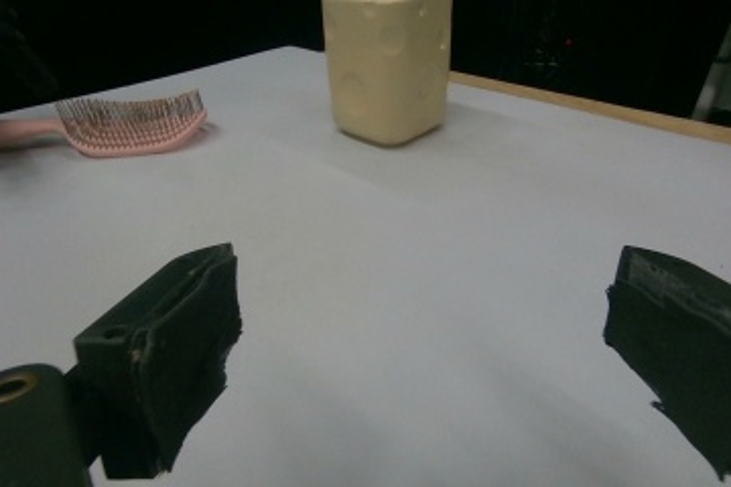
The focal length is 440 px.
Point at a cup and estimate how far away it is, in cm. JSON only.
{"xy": [388, 67], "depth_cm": 32.1}
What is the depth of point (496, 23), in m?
1.53
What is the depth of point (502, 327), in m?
0.20
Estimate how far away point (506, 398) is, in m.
0.17
